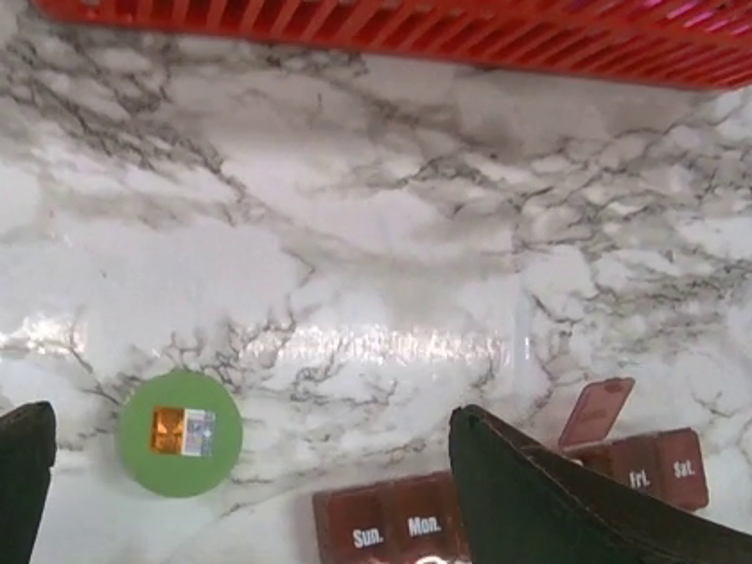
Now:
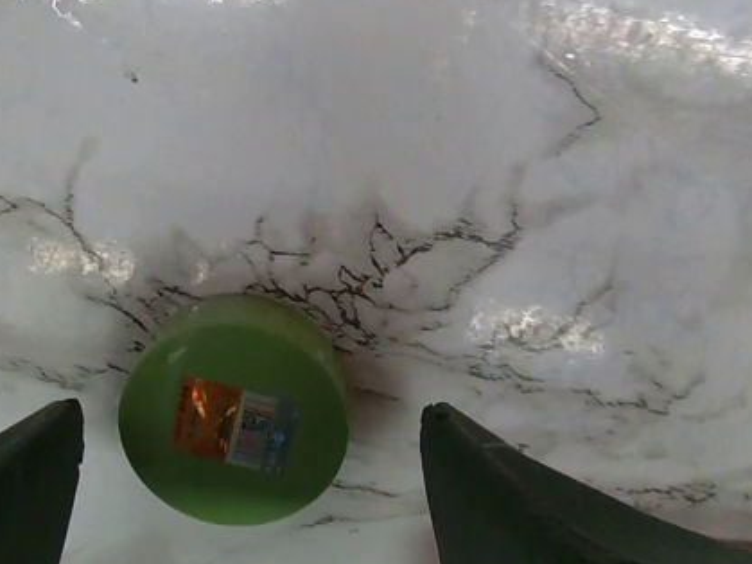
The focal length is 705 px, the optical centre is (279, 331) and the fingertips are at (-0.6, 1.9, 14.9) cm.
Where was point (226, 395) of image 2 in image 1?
[177, 414]
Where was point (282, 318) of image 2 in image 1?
[196, 375]
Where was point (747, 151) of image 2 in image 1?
[377, 275]
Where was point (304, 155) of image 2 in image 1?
[190, 300]
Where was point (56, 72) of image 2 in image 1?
[65, 275]
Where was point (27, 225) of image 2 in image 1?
[49, 354]
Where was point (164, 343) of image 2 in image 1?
[135, 400]
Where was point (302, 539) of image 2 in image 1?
[223, 525]
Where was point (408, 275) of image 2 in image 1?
[250, 352]
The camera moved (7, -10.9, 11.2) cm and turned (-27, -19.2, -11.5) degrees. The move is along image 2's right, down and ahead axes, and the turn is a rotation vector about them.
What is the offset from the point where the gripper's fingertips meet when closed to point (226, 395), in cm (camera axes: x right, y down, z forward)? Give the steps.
Match in image 1: (177, 414)
Lens distortion: small
With the camera's turn undone = (177, 414) rotated by (27, 19.2, 11.5) degrees = (440, 70)
Parallax in y = 70 − 395 = -325 px
Pixels from centre = 70 − 331 = -261 px
Depth = (focal length × move down − pixels from centre × move ahead) ÷ parallax = (705 × (-10.9) − (-261) × 11.2) ÷ (-325) = (-7684.5 − (-2923.2)) ÷ (-325) = -4761.3 ÷ (-325) = 14.7 cm
Right of the camera = (x − centre x) × depth ÷ focal length = (226 − 279) × 14.7 ÷ 705 = -1.1 cm
Down from the camera = (y − centre y) × depth ÷ focal length = (395 − 331) × 14.7 ÷ 705 = 1.3 cm
From the fingertips = (right, down, depth) − fingertips = (-1.1, 1.3, 14.7) − (-0.6, 1.9, 14.9) = (-0.5, -0.6, -0.2) cm
If I closed now, would that point be between the fingertips? yes
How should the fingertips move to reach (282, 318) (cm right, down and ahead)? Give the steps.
Match in image 1: (196, 375)
Lens distortion: small
With the camera's turn undone = (196, 375) rotated by (27, 19.2, 11.5) degrees = (471, 28)
Parallax in y = 28 − 318 = -290 px
Pixels from centre = 28 − 331 = -303 px
Depth = (focal length × move down − pixels from centre × move ahead) ÷ parallax = (705 × (-10.9) − (-303) × 11.2) ÷ (-290) = (-7684.5 − (-3393.6)) ÷ (-290) = -4290.9 ÷ (-290) = 14.8 cm
Right of the camera = (x − centre x) × depth ÷ focal length = (282 − 279) × 14.8 ÷ 705 = 0.1 cm
Down from the camera = (y − centre y) × depth ÷ focal length = (318 − 331) × 14.8 ÷ 705 = -0.3 cm
From the fingertips = (right, down, depth) − fingertips = (0.1, -0.3, 14.8) − (-0.6, 1.9, 14.9) = (0.7, -2.2, -0.1) cm
If I closed now, would that point be between the fingertips? no
